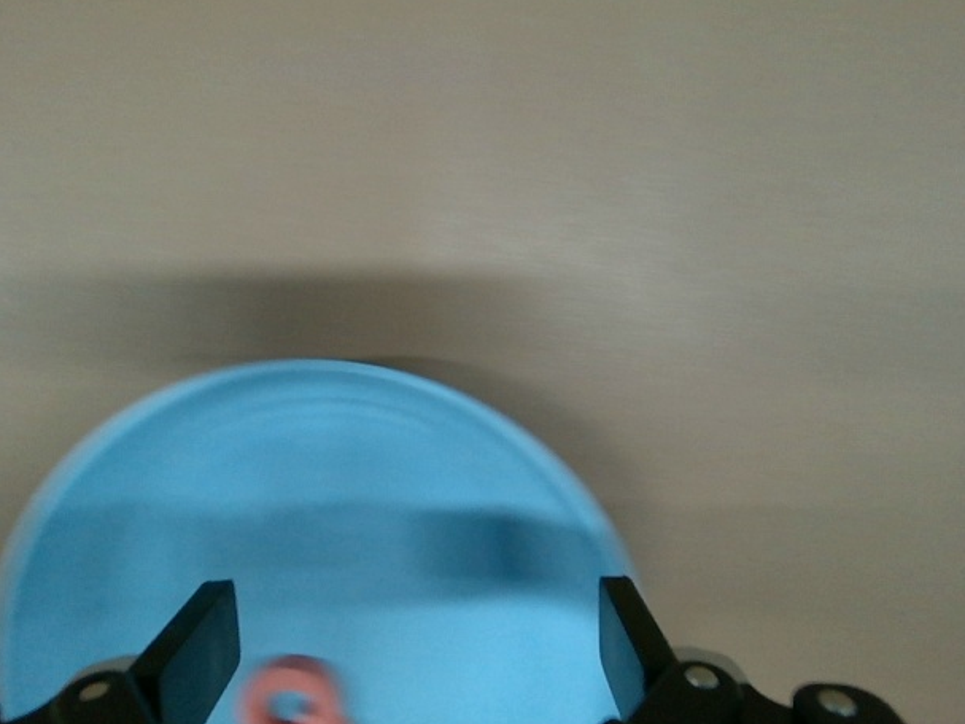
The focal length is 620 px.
Estimate the camera's range to the blue plate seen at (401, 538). (in centimetres)
Answer:
20.4 centimetres
To get my fingers lined up with the blue plate, which way and how far do I move sideways? (in centimetres)
Answer:
left 0.8 centimetres
